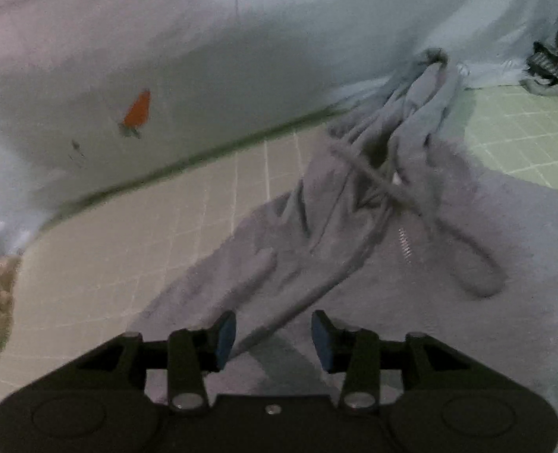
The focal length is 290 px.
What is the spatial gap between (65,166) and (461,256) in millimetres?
499

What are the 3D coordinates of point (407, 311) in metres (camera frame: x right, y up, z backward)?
(0.073, -0.047, -0.150)

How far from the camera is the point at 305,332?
0.547 feet

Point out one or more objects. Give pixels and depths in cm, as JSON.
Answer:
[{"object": "grey garment", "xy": [349, 227], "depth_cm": 20.9}, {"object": "drawstring", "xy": [373, 177], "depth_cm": 21.9}, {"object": "pale blue shirt", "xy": [375, 293], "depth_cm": 16.7}]

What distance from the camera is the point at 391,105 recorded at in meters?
0.257

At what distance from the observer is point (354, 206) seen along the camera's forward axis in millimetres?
216

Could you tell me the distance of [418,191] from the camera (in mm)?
182

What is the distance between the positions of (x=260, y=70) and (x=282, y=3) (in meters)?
0.081

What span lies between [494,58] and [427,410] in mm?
474

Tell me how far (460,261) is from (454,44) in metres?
0.310

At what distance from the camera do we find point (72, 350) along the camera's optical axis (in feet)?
0.761

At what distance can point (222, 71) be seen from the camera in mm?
279

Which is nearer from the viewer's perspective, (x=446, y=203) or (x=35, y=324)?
(x=446, y=203)

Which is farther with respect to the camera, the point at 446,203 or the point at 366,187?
the point at 366,187

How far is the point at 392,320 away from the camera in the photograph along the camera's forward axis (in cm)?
15.1

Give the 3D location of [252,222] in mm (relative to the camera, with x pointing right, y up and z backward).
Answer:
(-21, 3, -229)

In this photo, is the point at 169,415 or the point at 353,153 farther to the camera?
the point at 353,153

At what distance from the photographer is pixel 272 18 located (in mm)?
239
